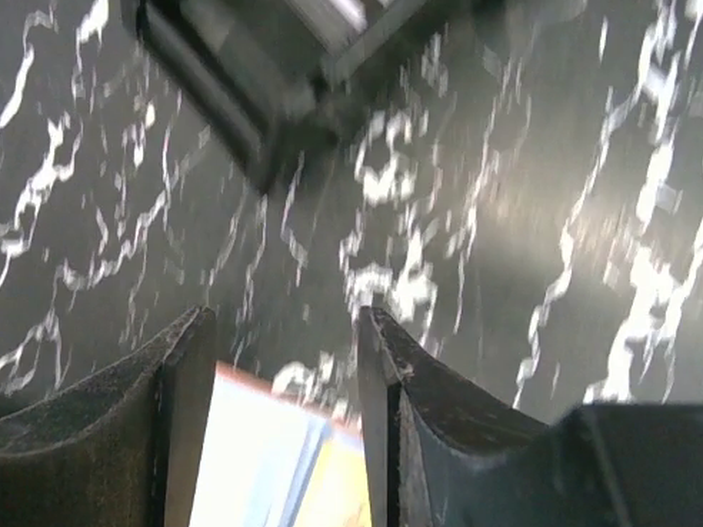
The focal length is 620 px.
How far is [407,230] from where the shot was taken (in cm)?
29.8

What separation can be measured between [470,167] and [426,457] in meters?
0.239

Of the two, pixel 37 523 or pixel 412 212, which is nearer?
pixel 37 523

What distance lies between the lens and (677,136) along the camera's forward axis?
0.890ft

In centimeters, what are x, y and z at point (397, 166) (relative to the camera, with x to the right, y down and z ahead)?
(2.2, -4.7, 29.9)

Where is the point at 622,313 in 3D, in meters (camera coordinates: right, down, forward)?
(0.118, 0.022, 0.277)

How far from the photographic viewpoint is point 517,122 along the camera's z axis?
286 millimetres

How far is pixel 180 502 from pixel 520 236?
21.5cm

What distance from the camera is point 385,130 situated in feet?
0.985

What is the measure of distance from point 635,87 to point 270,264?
18.7cm

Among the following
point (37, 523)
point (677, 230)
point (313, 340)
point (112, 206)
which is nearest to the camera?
point (37, 523)

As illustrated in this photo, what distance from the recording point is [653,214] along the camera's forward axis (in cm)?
27.4

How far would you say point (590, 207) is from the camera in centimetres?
28.0

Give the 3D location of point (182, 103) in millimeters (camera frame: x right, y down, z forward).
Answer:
(-91, -86, 326)

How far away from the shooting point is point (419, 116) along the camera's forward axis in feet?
0.973

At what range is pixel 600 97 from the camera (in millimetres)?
278

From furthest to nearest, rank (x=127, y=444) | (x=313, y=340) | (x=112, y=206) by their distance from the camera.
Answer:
(x=112, y=206), (x=313, y=340), (x=127, y=444)

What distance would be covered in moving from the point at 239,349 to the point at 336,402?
57 millimetres

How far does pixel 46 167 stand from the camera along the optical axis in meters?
0.347

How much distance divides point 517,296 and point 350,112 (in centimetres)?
11.3

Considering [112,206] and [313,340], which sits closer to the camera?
[313,340]

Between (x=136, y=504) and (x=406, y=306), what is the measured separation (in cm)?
22.6

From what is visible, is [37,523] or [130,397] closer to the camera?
[37,523]
